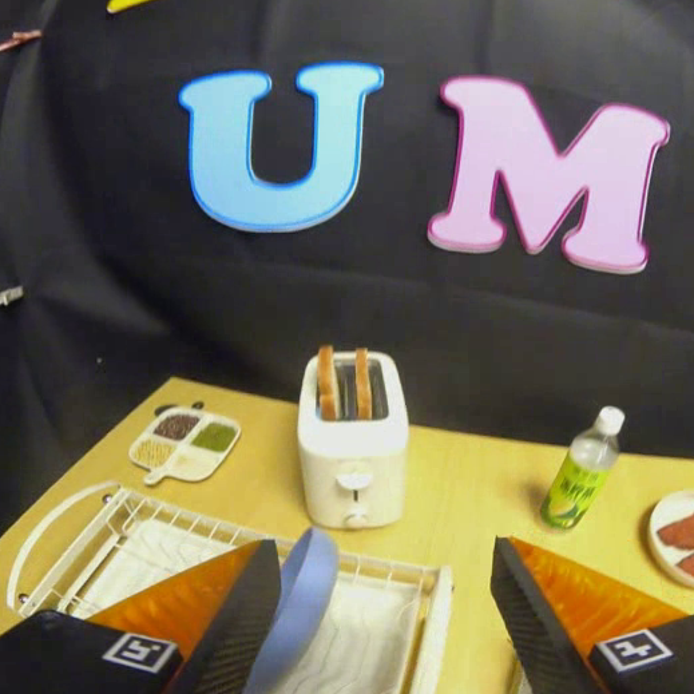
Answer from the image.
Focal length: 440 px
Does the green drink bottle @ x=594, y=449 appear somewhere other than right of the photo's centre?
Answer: no
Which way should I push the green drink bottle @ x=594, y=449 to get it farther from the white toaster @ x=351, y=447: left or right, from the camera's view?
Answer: right
